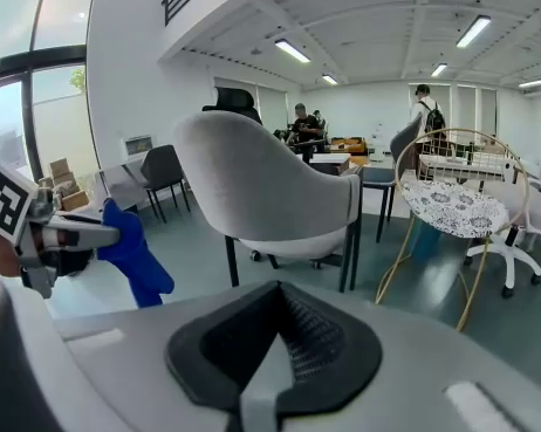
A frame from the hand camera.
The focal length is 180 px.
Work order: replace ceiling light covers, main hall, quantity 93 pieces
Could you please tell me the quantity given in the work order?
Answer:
The work order gives a quantity of 93 pieces.
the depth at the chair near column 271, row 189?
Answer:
approx. 304 millimetres
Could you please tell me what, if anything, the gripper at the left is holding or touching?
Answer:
A blue, cloth-like item
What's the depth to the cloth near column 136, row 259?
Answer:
approx. 238 millimetres
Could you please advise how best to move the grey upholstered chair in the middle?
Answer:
Lift it by its sturdy frame
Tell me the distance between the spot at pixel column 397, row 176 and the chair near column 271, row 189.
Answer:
approx. 593 millimetres
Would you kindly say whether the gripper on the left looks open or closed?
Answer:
It looks closed on the item it is holding.
